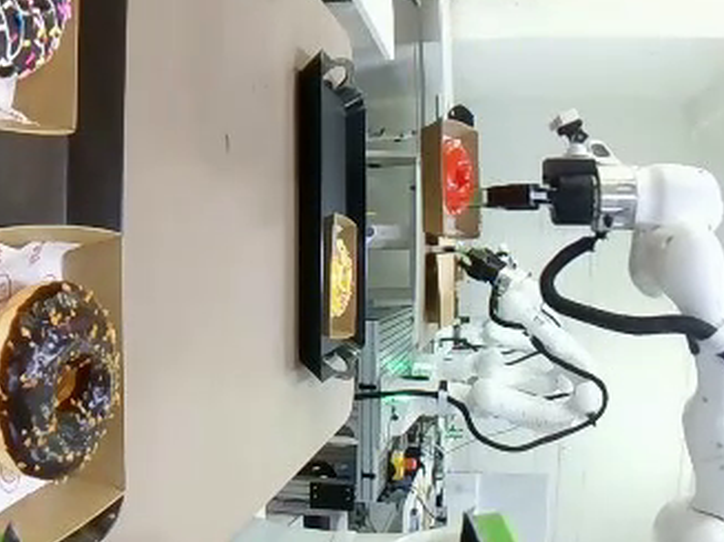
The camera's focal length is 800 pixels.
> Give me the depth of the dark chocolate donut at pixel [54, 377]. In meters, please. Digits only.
0.336
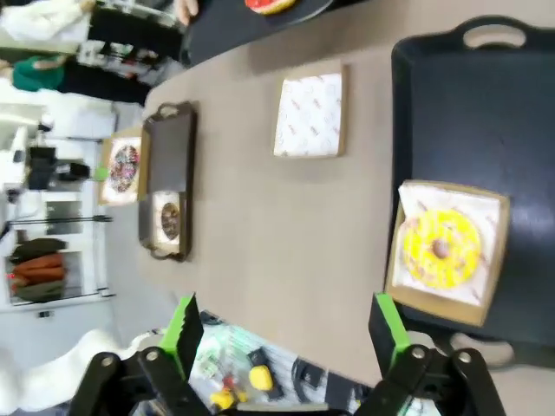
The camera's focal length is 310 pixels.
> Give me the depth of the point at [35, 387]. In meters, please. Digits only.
0.504
